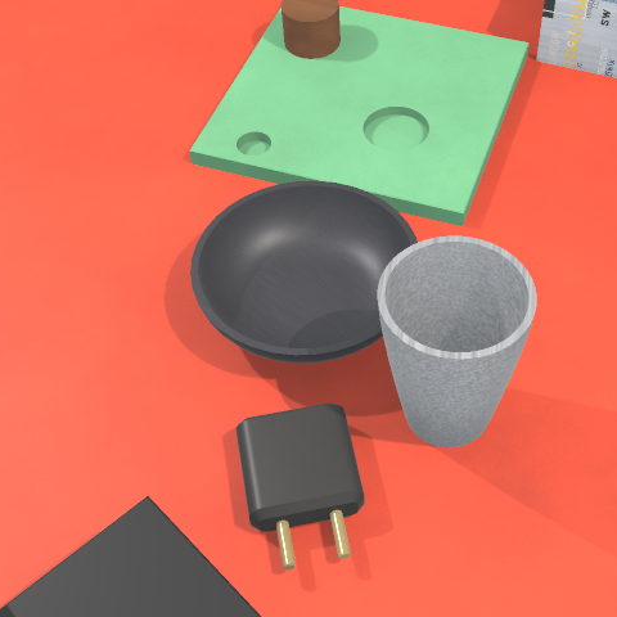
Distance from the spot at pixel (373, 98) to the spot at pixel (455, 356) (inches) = 8.2
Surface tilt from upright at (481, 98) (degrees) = 90
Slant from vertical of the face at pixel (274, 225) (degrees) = 43
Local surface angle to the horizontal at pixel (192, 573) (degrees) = 0
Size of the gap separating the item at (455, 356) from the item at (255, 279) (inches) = 0.4
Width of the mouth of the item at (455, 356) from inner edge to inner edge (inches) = 1.9
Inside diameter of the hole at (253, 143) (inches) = 0.6
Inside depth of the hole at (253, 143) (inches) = 0.2
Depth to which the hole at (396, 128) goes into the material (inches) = 0.2
